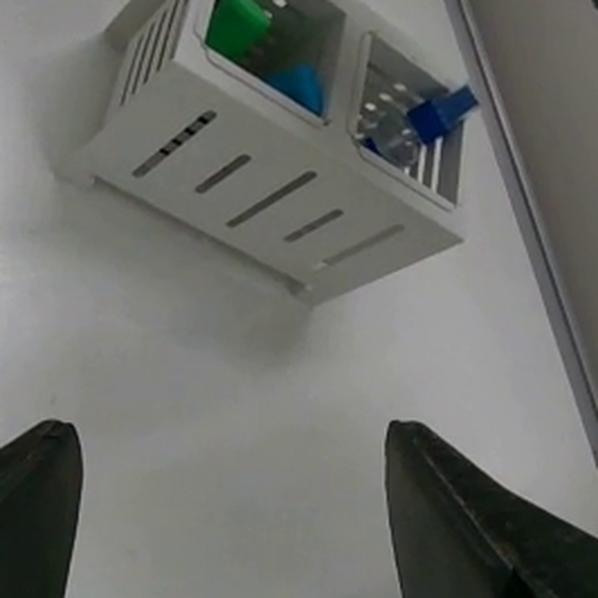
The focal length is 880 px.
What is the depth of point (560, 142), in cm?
76.6
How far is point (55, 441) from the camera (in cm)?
13.2
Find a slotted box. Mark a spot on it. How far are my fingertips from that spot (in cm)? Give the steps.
Where the fingertips would meet: at (230, 437), depth ≈ 14.9 cm
Slotted box: at (270, 127), depth ≈ 41.5 cm
Ahead = object depth - fingertip depth = 41.5 - 14.9 = 26.6 cm
Right of the fingertips ≈ 0.9 cm
Down from the fingertips ≈ -11.7 cm
Distance = sqrt(ahead^2 + right^2 + down^2) = sqrt(26.6^2 + 0.9^2 + (-11.7)^2) = 29.1 cm
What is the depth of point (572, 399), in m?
0.715
